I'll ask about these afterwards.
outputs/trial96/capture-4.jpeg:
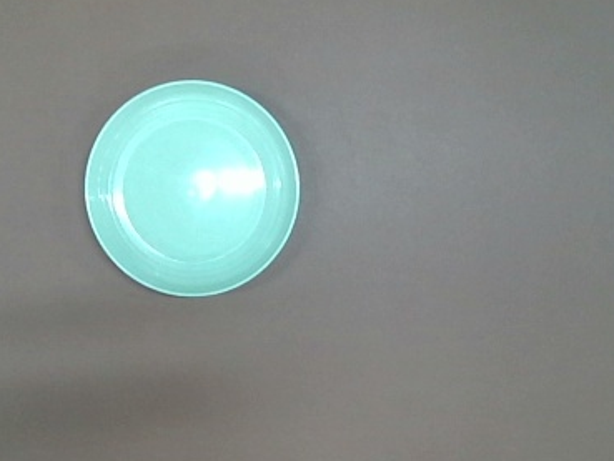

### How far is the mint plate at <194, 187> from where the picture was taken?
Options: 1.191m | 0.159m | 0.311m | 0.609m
0.609m

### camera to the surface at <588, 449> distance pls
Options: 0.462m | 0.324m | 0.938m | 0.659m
0.659m

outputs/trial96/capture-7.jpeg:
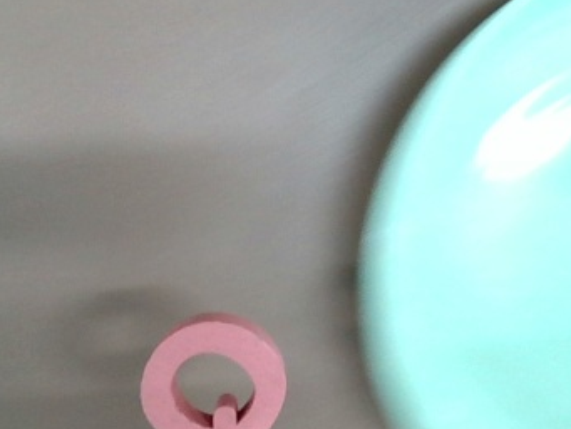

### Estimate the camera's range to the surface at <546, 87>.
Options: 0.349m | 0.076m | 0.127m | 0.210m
0.210m

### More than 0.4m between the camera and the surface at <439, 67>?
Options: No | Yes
No

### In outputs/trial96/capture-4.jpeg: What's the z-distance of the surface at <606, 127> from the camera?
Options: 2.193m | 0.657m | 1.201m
0.657m

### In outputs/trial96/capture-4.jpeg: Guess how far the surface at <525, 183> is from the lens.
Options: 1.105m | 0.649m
0.649m

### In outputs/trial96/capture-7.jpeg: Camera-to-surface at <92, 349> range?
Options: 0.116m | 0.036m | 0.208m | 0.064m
0.208m

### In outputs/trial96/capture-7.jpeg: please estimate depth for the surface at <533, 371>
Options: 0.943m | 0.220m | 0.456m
0.220m

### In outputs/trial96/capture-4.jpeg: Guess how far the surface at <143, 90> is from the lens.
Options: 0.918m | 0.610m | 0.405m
0.610m

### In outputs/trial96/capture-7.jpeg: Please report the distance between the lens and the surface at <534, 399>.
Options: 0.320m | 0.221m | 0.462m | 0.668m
0.221m

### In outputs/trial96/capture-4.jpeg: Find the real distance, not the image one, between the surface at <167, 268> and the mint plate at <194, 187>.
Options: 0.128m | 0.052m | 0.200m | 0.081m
0.081m

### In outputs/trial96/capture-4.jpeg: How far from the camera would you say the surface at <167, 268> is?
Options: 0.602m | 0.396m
0.602m

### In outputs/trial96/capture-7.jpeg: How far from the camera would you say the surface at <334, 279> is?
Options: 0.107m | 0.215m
0.215m

